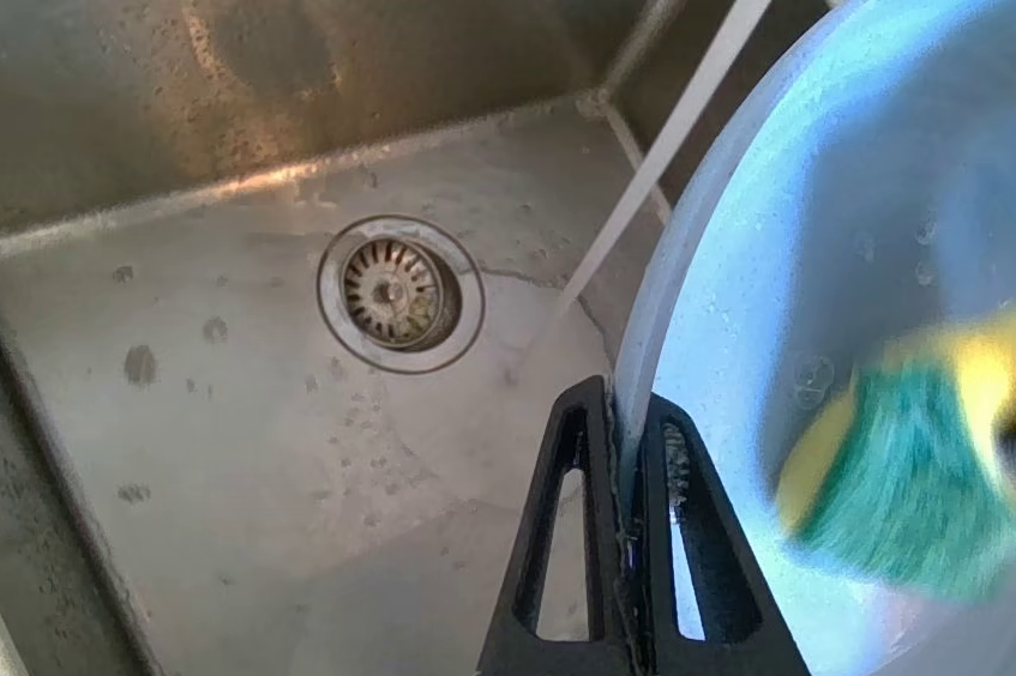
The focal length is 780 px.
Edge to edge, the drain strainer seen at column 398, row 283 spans 11.4 cm.
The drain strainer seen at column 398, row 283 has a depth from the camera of 54.6 cm.
